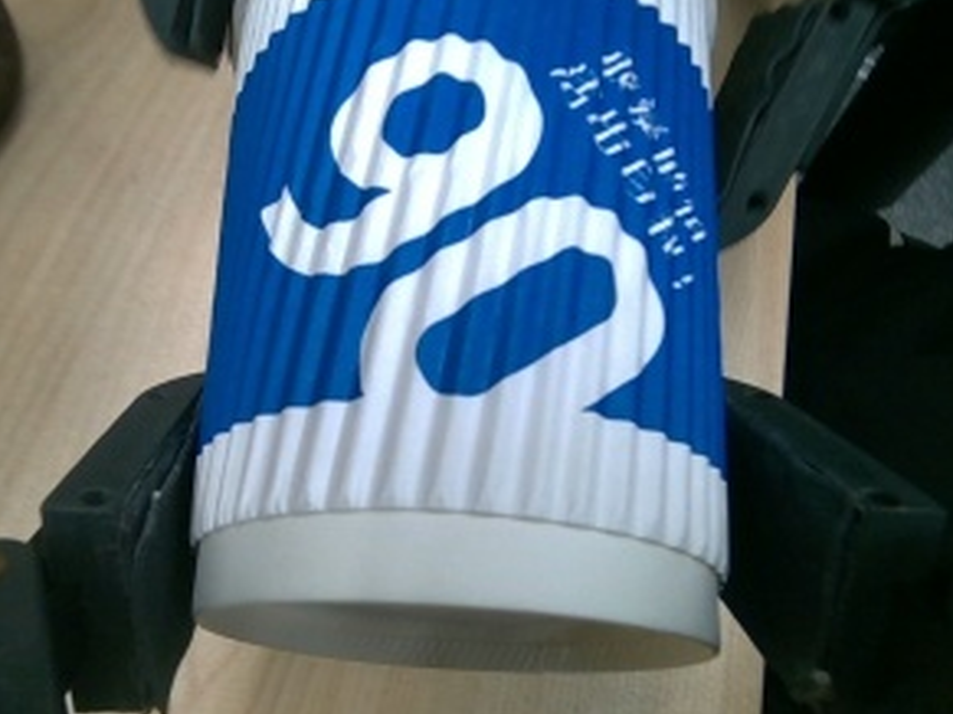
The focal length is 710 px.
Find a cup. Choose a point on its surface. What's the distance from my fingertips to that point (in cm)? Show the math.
Where the fingertips would meet: at (435, 427), depth ≈ 11.4 cm
Cup: at (463, 473), depth ≈ 5.7 cm
Ahead = object depth - fingertip depth = 5.7 - 11.4 = -5.7 cm
Right of the fingertips ≈ -0.2 cm
Down from the fingertips ≈ 0.0 cm
Distance = √(ahead² + right² + down²) = √((-5.7)² + (-0.2)² + 0.0²) = 5.7 cm
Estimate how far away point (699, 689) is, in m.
0.166
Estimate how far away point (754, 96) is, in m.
0.107
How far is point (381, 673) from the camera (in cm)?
15.9
